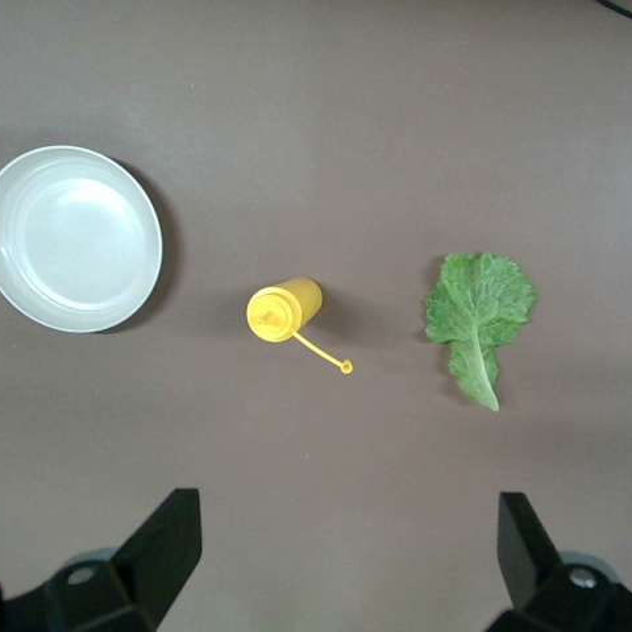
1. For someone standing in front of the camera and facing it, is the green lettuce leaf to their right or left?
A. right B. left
B.
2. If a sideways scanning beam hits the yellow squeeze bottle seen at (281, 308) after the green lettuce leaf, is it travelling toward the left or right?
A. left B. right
A.
